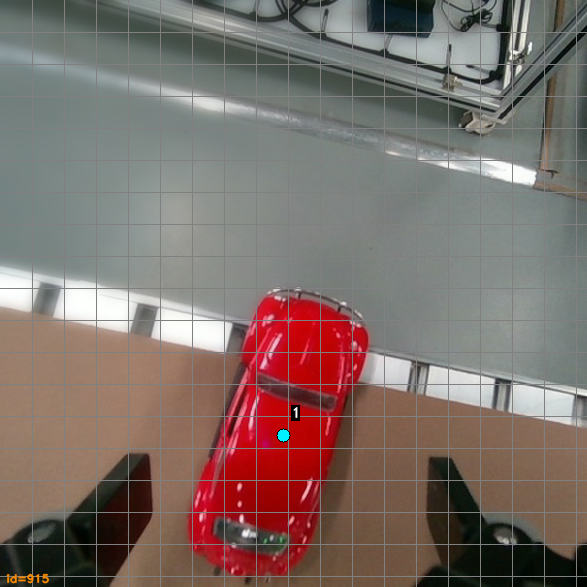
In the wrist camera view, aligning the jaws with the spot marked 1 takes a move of 4 millimetres to the left and 12 millimetres up.
